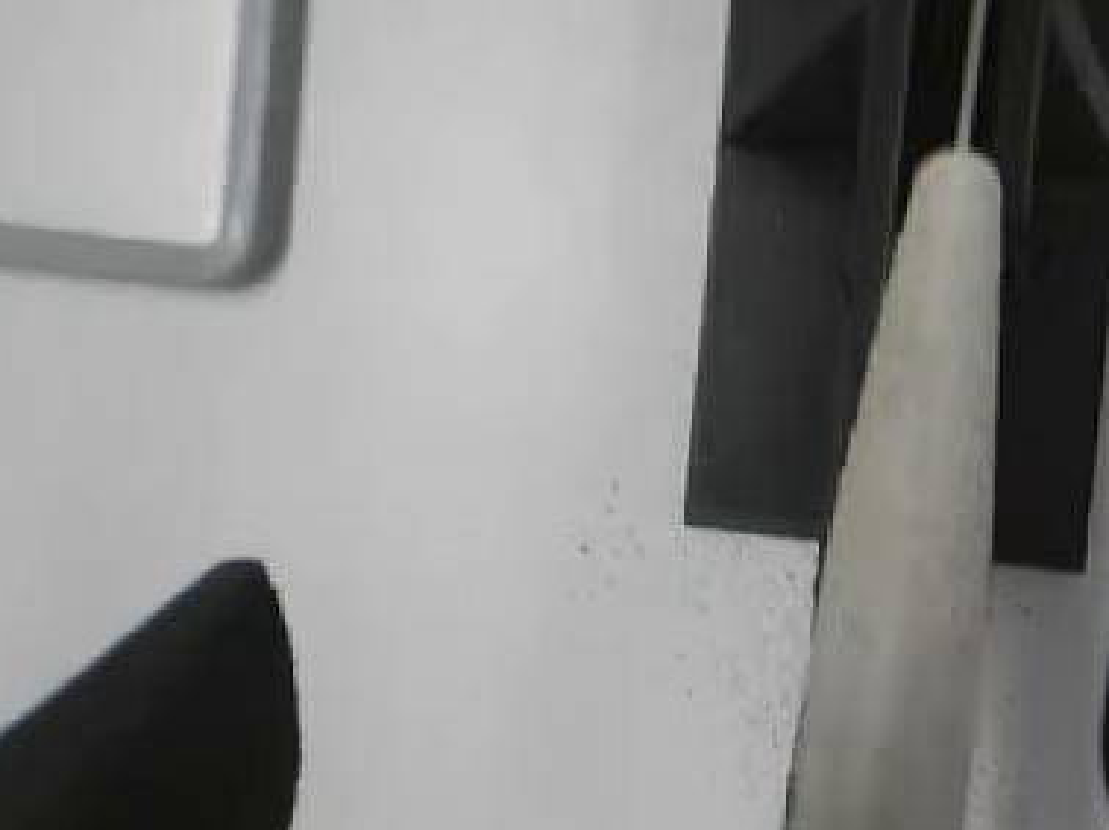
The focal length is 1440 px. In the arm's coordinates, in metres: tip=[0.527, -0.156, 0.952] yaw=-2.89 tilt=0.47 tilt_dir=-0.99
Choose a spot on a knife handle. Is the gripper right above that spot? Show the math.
Knife handle: pixel (908, 599)
Where the gripper would land: (825, 504)
Error right in the picture ≈ 0.017 m
Error up in the picture ≈ 0.003 m
Picture right, in the arm's axes = (cos(yaw), sin(yaw)) = (cos(-2.89), sin(-2.89)) = (-0.969, -0.249)
Picture up, in the arm's axes = (-sin(yaw), cos(yaw)) = (0.249, -0.969)
Move = error right * picture right + error up * picture up = 0.017 * (-0.969, -0.249) + 0.003 * (0.249, -0.969) = (-0.016, -0.007) m
Target = tip + move = (0.527, -0.156) + (-0.016, -0.007) = (0.511, -0.163) m
Length of the move = sqrt((-0.016)^2 + (-0.007)^2) = 0.017 m
Lined up (within 0.02 m)? 0.017 < 0.02, so yes
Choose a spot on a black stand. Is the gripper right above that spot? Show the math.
Black stand: pixel (805, 156)
Where the gripper would land: (825, 504)
Error right in the picture ≈ -0.003 m
Error up in the picture ≈ 0.069 m
Picture right, in the arm's axes = (cos(yaw), sin(yaw)) = (cos(-2.89), sin(-2.89)) = (-0.969, -0.249)
Picture up, in the arm's axes = (-sin(yaw), cos(yaw)) = (0.249, -0.969)
Move = error right * picture right + error up * picture up = -0.003 * (-0.969, -0.249) + 0.069 * (0.249, -0.969) = (0.020, -0.066) m
Target = tip + move = (0.527, -0.156) + (0.020, -0.066) = (0.547, -0.222) m
Length of the move = sqrt(0.020^2 + (-0.066)^2) = 0.069 m
Lined up (within 0.02 m)? 0.069 >= 0.02, so no
